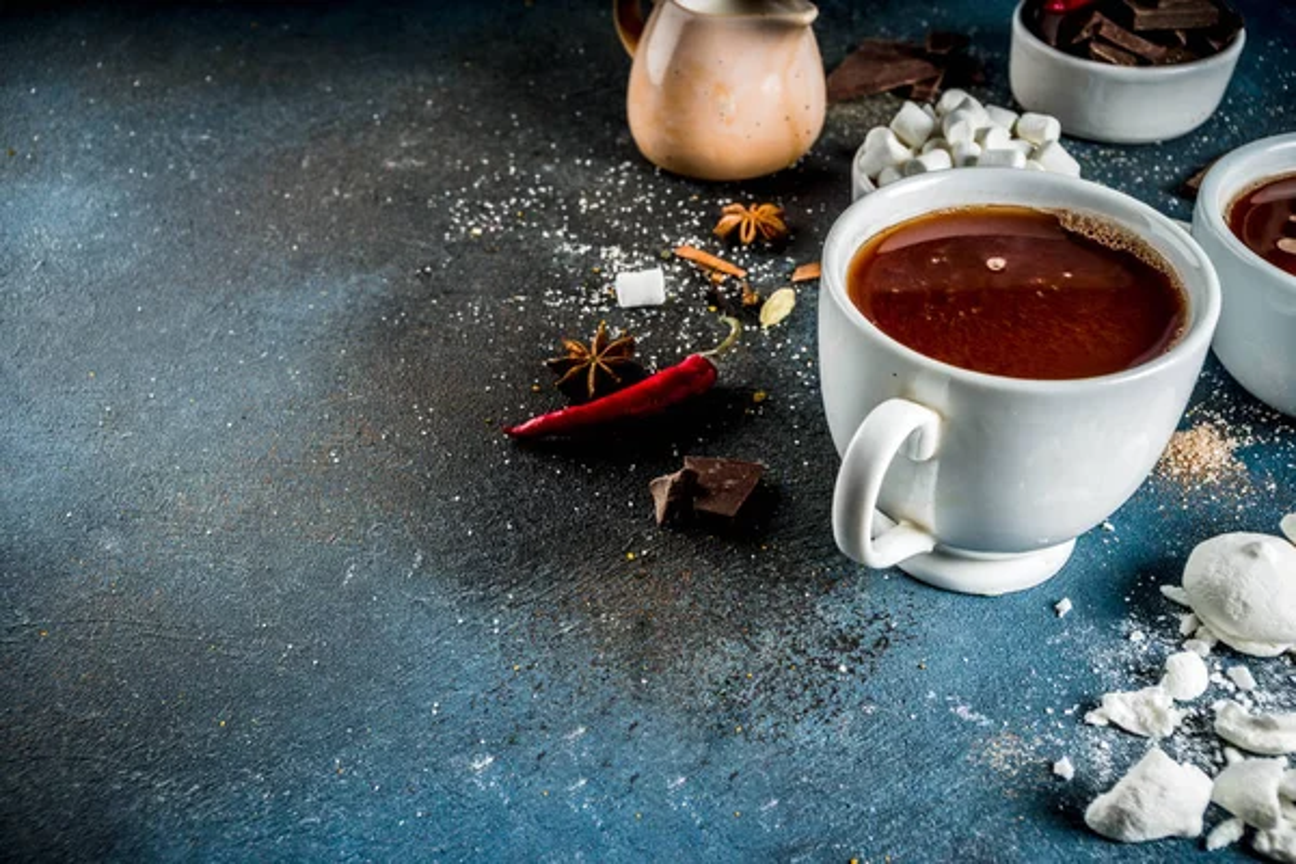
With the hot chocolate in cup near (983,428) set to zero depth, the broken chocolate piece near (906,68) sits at 26.3 centimetres.
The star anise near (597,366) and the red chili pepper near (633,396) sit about 1.6 centimetres from each other.
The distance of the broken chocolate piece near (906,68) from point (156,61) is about 29.9 centimetres.
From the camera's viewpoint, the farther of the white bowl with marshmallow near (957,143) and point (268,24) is point (268,24).
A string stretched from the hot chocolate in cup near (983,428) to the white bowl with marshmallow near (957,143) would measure 19.8 centimetres.
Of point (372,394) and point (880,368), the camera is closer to point (880,368).
